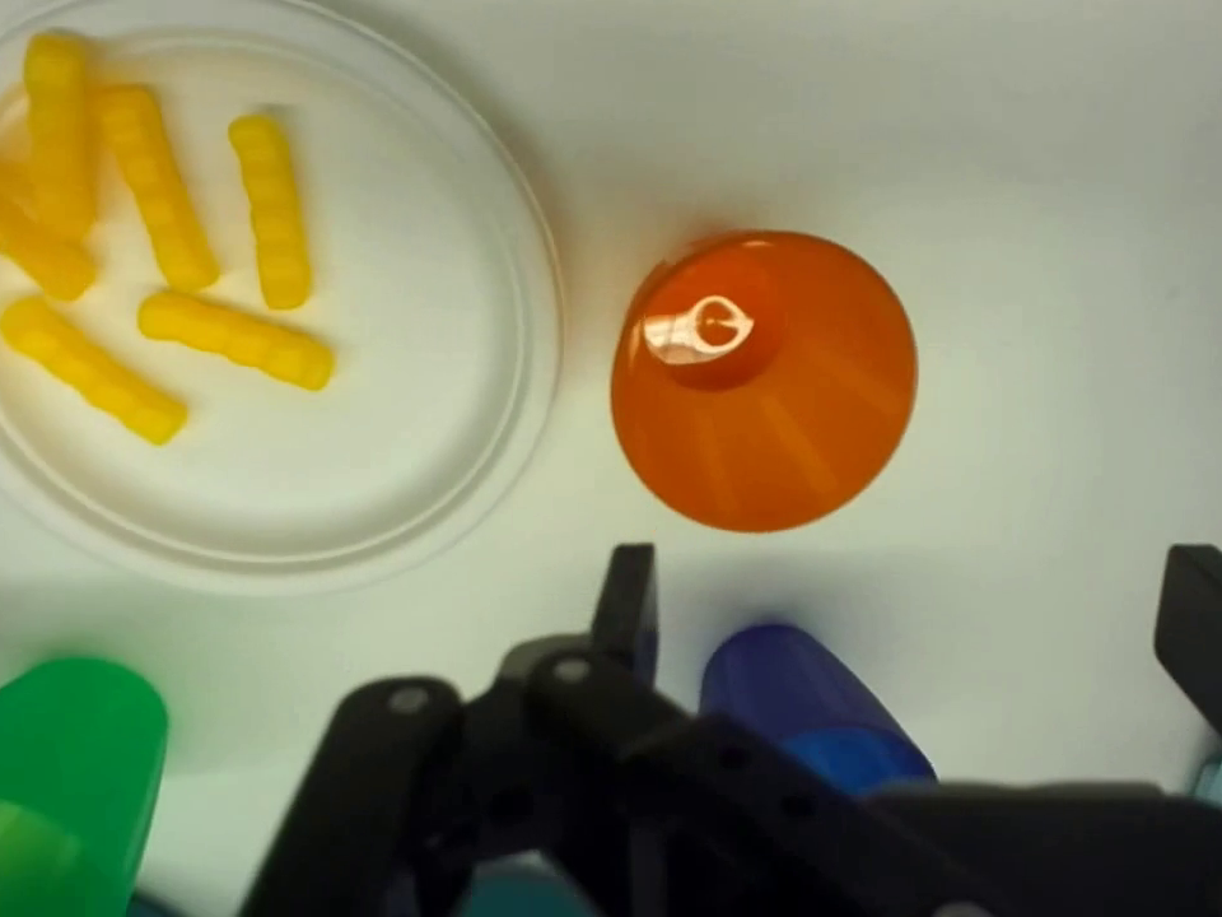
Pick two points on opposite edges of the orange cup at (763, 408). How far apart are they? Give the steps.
Physical size: about 7.8 cm
Edge pixels: (763, 232), (763, 533)
Apparent size = 533 - 232 = 301 px
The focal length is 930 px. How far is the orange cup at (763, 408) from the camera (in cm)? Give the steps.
Distance from the camera = focal length * physical size / apparent size = 930 * 7.8 / 301 = 24.1 cm
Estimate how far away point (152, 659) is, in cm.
31.9
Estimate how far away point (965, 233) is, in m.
0.309
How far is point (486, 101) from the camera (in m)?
0.269
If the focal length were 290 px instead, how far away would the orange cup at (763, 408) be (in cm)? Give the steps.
Distance from the camera = focal length * physical size / apparent size = 290 * 7.8 / 301 = 7.5 cm
